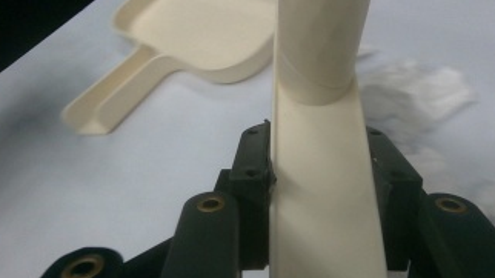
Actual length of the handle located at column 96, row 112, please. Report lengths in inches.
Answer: 3.3 in
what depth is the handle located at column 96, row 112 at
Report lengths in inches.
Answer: 9.3 in
